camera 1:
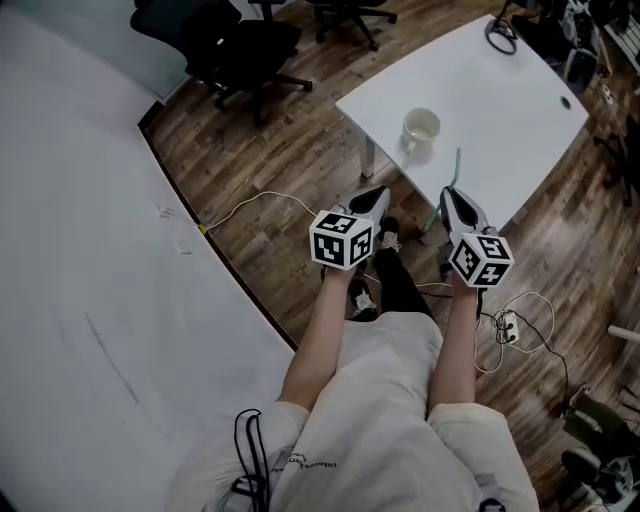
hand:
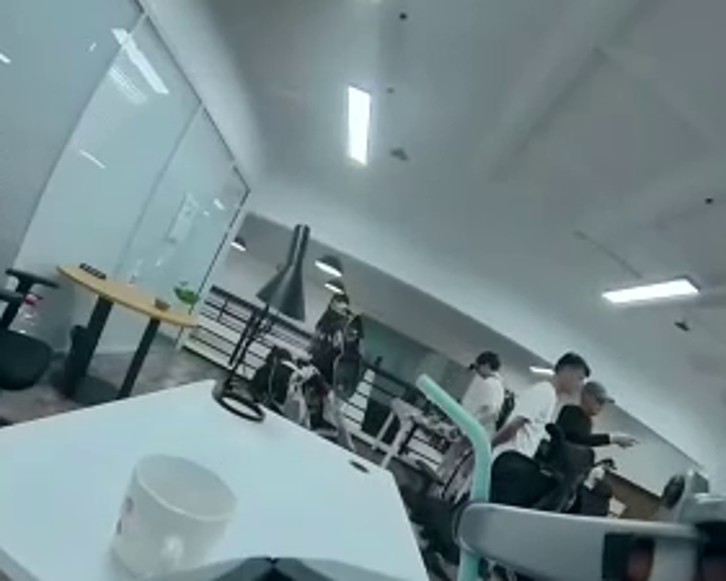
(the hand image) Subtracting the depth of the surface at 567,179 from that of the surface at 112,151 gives -1.73 m.
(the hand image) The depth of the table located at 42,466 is 0.29 m.
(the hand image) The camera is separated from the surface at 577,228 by 4.46 m.
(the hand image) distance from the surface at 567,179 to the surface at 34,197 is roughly 4.45 m
